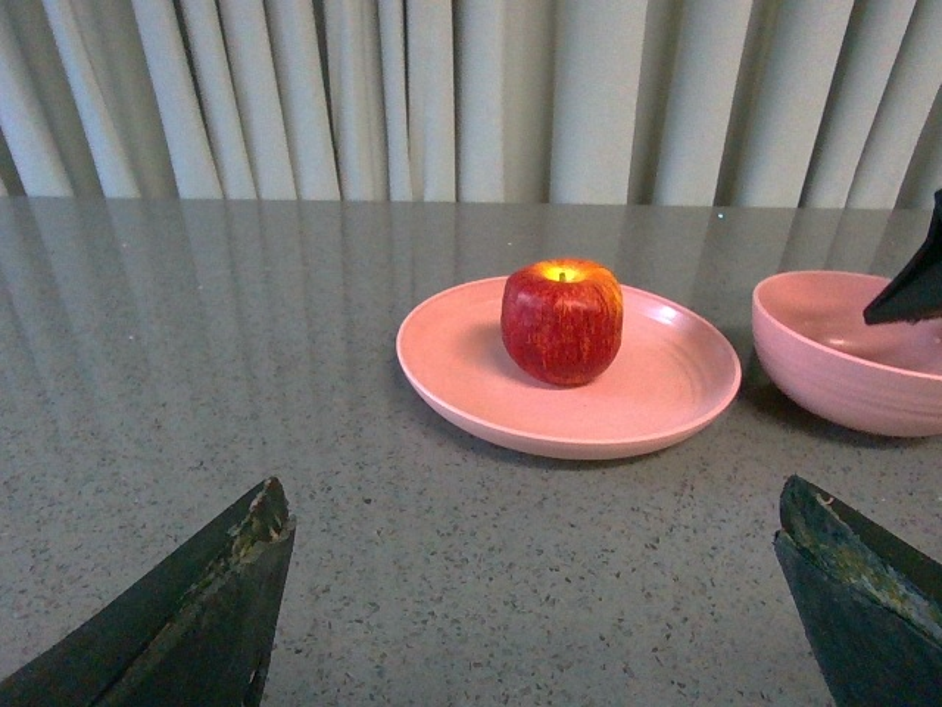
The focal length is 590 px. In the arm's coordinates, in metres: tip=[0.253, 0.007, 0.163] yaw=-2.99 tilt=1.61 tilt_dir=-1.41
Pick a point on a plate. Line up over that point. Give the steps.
Plate: pixel (671, 379)
Where the gripper would land: below the picture
Error right in the picture ≈ 0.113 m
Error up in the picture ≈ 0.224 m
Picture right, in the arm's axes = (cos(yaw), sin(yaw)) = (cos(-2.99), sin(-2.99)) = (-0.989, -0.151)
Picture up, in the arm's axes = (-sin(yaw), cos(yaw)) = (0.151, -0.989)
Move = error right * picture right + error up * picture up = 0.113 * (-0.989, -0.151) + 0.224 * (0.151, -0.989) = (-0.078, -0.239) m
Goal = tip + move = (0.253, 0.007) + (-0.078, -0.239) = (0.175, -0.232) m
Length of the move = sqrt((-0.078)^2 + (-0.239)^2) = 0.251 m
Lined up already (within 0.02 m)? 0.251 >= 0.02, so no
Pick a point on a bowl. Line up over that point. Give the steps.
Bowl: pixel (872, 379)
Where the gripper would land: below the picture
Error right in the picture ≈ 0.179 m
Error up in the picture ≈ 0.156 m
Picture right, in the arm's axes = (cos(yaw), sin(yaw)) = (cos(-2.99), sin(-2.99)) = (-0.989, -0.151)
Picture up, in the arm's axes = (-sin(yaw), cos(yaw)) = (0.151, -0.989)
Move = error right * picture right + error up * picture up = 0.179 * (-0.989, -0.151) + 0.156 * (0.151, -0.989) = (-0.153, -0.181) m
Goal = tip + move = (0.253, 0.007) + (-0.153, -0.181) = (0.100, -0.174) m
Length of the move = sqrt((-0.153)^2 + (-0.181)^2) = 0.237 m
Lined up already (within 0.02 m)? 0.237 >= 0.02, so no
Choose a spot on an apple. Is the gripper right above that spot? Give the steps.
Apple: pixel (561, 305)
Where the gripper would land: below the picture
Error right in the picture ≈ 0.040 m
Error up in the picture ≈ 0.206 m
Picture right, in the arm's axes = (cos(yaw), sin(yaw)) = (cos(-2.99), sin(-2.99)) = (-0.989, -0.151)
Picture up, in the arm's axes = (-sin(yaw), cos(yaw)) = (0.151, -0.989)
Move = error right * picture right + error up * picture up = 0.040 * (-0.989, -0.151) + 0.206 * (0.151, -0.989) = (-0.008, -0.210) m
Goal = tip + move = (0.253, 0.007) + (-0.008, -0.210) = (0.245, -0.203) m
Length of the move = sqrt((-0.008)^2 + (-0.210)^2) = 0.210 m
Lined up (within 0.02 m)? 0.210 >= 0.02, so no
